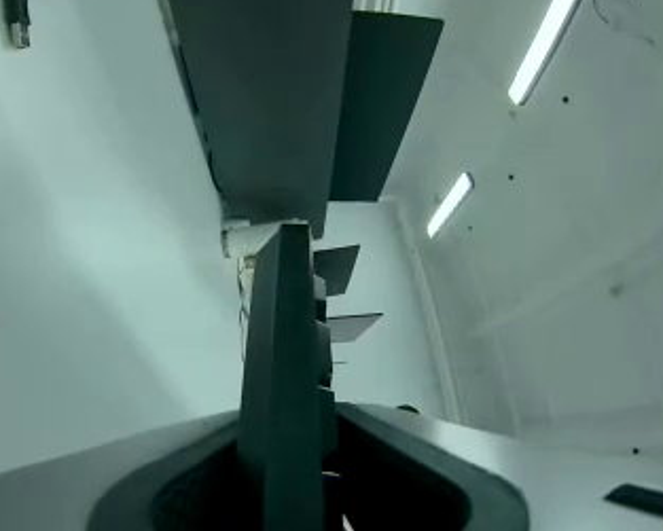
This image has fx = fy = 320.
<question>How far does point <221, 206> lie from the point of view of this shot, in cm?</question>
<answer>71.5 cm</answer>
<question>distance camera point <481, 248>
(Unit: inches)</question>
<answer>160.1 in</answer>
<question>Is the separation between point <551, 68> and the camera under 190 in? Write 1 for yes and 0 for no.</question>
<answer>1</answer>
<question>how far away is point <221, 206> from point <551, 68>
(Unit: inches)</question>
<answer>129.9 in</answer>
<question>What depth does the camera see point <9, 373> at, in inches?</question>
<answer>4.0 in</answer>
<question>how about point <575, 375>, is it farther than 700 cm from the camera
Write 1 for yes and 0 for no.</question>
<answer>0</answer>
